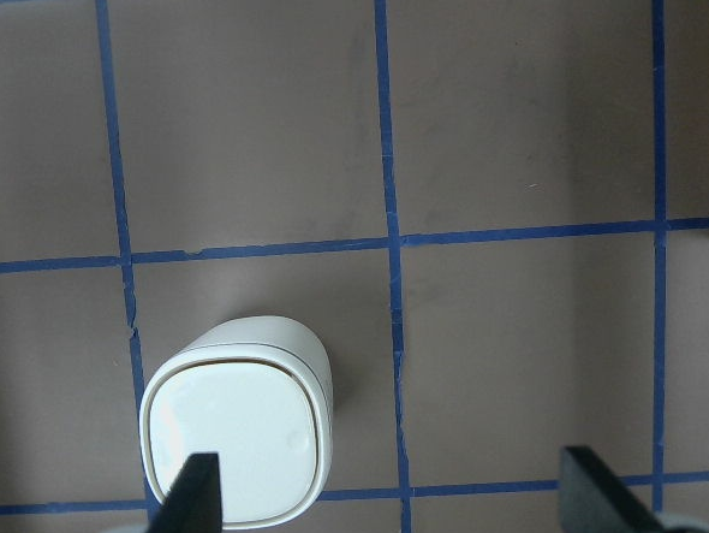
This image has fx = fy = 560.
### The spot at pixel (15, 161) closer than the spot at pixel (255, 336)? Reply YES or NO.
NO

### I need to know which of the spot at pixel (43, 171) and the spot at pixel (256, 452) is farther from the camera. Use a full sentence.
For the spot at pixel (43, 171) versus the spot at pixel (256, 452), the deeper object is the spot at pixel (43, 171).

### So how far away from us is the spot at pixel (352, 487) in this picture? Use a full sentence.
Seen from the camera, the spot at pixel (352, 487) lies at a depth of 52.7 cm.

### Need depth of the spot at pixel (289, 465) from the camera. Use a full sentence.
From the lens, the spot at pixel (289, 465) is about 37.8 cm away.

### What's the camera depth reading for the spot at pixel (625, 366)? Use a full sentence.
From where the picture was taken, the spot at pixel (625, 366) is about 50.7 cm away.

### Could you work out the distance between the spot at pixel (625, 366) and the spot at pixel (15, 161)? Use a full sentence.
Measured in 3D, the distance from the spot at pixel (625, 366) to the spot at pixel (15, 161) is 57.7 cm.

